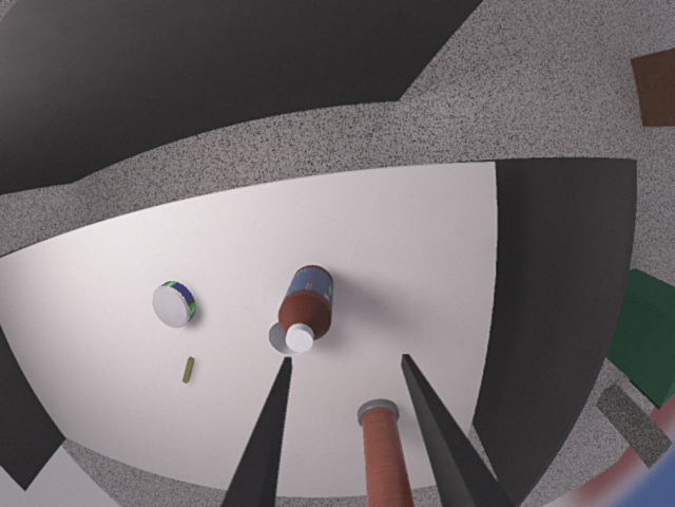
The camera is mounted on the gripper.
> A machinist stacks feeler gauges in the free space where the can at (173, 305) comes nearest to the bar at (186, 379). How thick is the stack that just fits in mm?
86 millimetres.
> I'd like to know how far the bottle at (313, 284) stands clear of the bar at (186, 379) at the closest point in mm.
277 millimetres.
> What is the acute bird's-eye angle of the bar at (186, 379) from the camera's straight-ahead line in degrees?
26 deg.
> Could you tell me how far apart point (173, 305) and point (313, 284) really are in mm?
273 millimetres.
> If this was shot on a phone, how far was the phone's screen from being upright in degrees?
74 deg.
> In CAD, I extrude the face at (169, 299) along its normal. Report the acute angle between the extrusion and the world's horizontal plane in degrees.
90 deg.
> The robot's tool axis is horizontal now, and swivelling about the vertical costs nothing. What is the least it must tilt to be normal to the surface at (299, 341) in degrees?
90 deg.
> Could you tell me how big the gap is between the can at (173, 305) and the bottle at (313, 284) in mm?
190 millimetres.
